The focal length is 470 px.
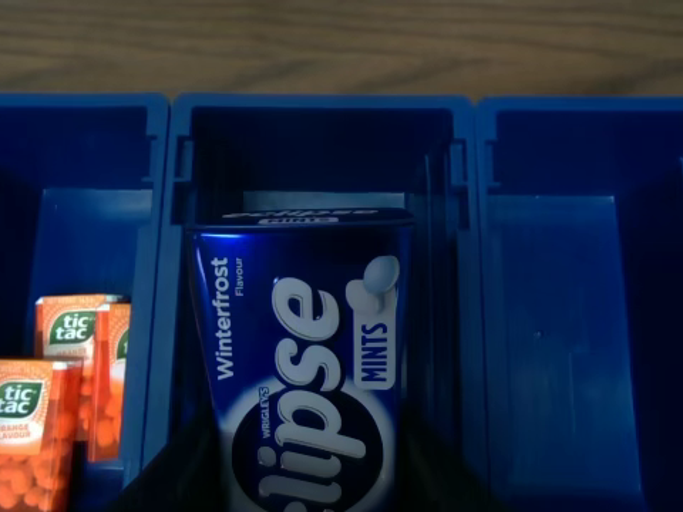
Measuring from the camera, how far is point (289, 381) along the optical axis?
0.243 feet

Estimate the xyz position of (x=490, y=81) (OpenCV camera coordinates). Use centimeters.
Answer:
(7.8, -9.1, 24.8)

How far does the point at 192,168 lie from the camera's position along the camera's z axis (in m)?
0.153

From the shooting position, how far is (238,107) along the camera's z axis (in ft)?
0.507

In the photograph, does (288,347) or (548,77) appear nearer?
(288,347)

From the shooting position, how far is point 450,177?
15.4cm

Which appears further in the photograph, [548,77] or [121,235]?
[548,77]

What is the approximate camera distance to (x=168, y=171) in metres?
0.148

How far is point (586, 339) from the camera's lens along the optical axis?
219mm

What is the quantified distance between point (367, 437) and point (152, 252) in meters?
0.098

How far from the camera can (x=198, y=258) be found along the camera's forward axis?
73 mm

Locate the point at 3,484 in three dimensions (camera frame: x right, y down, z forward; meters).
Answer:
(-0.132, 0.089, 0.174)

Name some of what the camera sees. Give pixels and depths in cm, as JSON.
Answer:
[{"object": "blue tray", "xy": [473, 285], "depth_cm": 14.3}]

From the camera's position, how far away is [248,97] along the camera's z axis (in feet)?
0.508

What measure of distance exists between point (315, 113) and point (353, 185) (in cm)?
6.3

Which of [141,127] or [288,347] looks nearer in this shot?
[288,347]

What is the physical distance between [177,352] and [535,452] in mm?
164

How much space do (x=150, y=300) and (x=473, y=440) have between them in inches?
4.06
